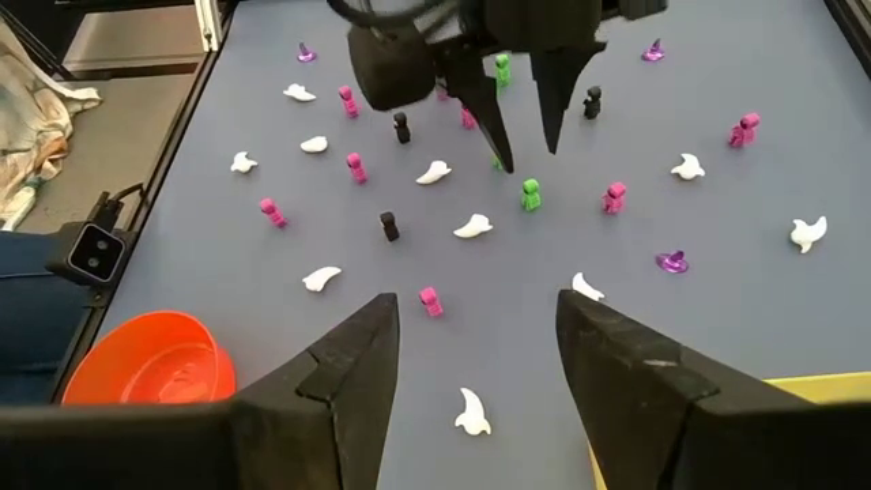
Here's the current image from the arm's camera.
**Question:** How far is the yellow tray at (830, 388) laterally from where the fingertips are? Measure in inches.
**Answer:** Close to 9.0 inches right.

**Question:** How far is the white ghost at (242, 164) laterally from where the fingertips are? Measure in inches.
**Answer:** Close to 8.3 inches left.

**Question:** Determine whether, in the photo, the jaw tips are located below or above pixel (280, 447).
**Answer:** In the photo, the jaw tips are above pixel (280, 447).

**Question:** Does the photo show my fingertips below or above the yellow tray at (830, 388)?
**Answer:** In the photo, the fingertips are above the yellow tray at (830, 388).

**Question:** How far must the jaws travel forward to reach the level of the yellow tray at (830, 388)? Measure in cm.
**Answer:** Something like 12.3 centimetres.

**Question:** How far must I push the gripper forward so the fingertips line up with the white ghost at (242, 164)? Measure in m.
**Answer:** 0.365 metres in the pointing direction.

